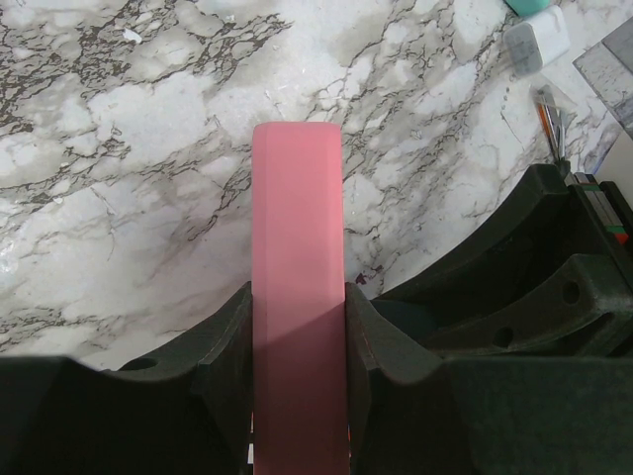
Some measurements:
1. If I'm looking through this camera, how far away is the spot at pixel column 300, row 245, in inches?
About 5.0 inches.
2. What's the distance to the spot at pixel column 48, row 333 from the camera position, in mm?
About 188 millimeters.
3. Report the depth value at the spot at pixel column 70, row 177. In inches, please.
About 7.4 inches.
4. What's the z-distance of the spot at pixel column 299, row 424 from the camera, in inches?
About 4.7 inches.
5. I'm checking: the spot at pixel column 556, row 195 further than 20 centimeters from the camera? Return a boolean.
False
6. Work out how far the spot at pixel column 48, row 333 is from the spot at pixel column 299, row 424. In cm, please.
About 14.5 centimeters.
